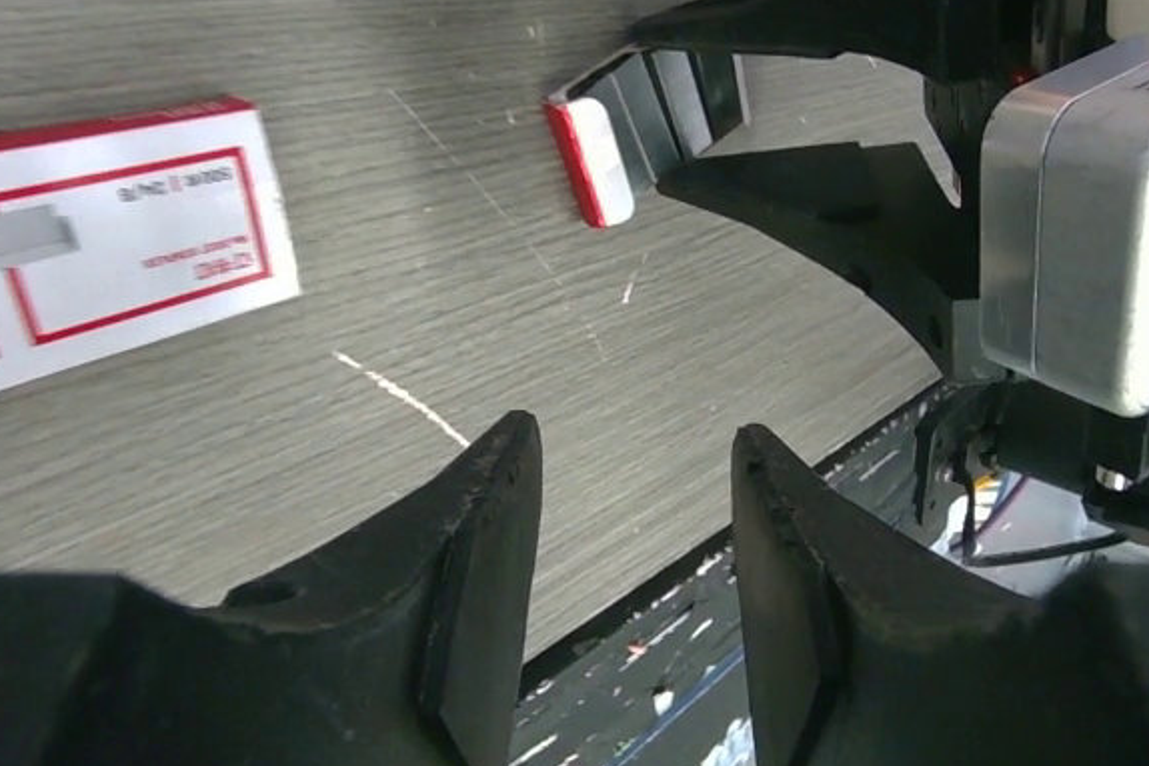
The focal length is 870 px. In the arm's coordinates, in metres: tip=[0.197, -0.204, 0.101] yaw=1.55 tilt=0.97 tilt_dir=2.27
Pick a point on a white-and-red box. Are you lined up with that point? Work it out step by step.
White-and-red box: at (41, 247)
Where the gripper would land if lowered vertically: (359, 333)
Offset right in the image ≈ -0.064 m
Offset up in the image ≈ 0.032 m
Image right, in the arm's axes = (cos(yaw), sin(yaw)) = (cos(1.55), sin(1.55)) = (0.021, 1.000)
Image up, in the arm's axes = (-sin(yaw), cos(yaw)) = (-1.000, 0.021)
Move = offset right × image right + offset up × image up = -0.064 × (0.021, 1.000) + 0.032 × (-1.000, 0.021) = (-0.033, -0.063) m
New position = tip + move = (0.197, -0.204) + (-0.033, -0.063) = (0.164, -0.267) m
Distance to move = √((-0.033)² + (-0.063)²) = 0.071 m
Lined up (within 0.02 m)? 0.071 ≥ 0.02, so no
